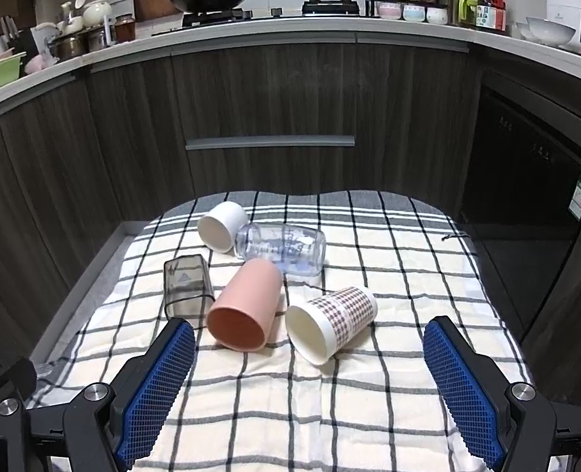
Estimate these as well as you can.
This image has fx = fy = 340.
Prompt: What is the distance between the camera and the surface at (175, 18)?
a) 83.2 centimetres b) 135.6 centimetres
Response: b

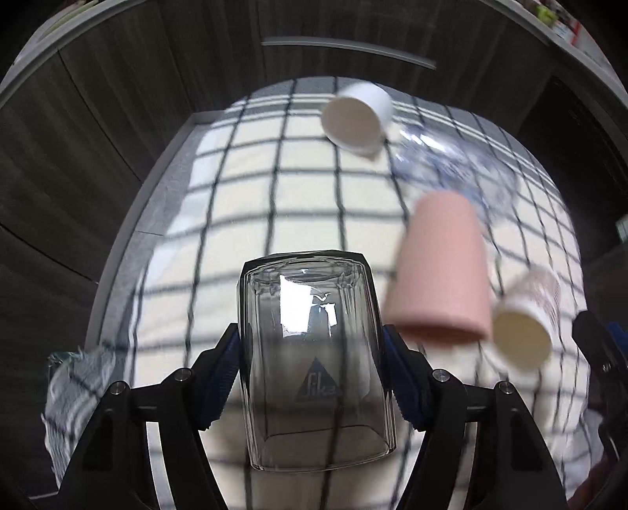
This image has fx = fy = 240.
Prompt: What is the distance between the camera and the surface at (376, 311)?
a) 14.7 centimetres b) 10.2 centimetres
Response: b

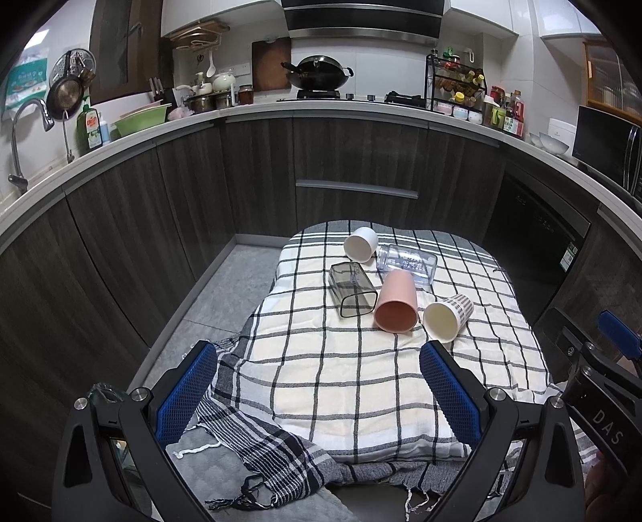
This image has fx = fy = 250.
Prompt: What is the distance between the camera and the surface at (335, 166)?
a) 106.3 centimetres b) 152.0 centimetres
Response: a

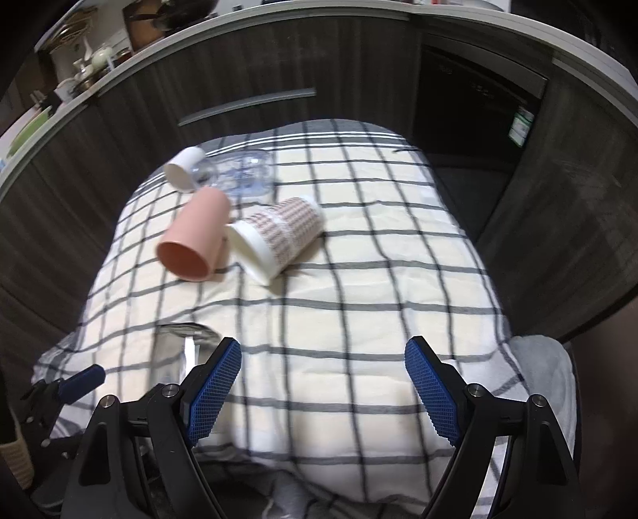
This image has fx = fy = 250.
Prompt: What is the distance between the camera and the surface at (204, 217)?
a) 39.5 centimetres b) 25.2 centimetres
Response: b

